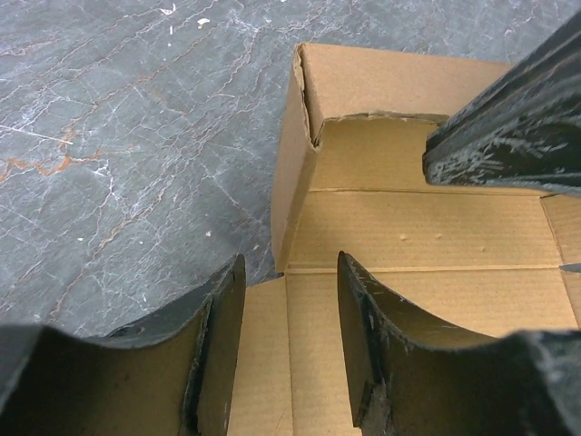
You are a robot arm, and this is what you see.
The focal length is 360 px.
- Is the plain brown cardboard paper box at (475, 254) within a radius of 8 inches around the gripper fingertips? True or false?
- True
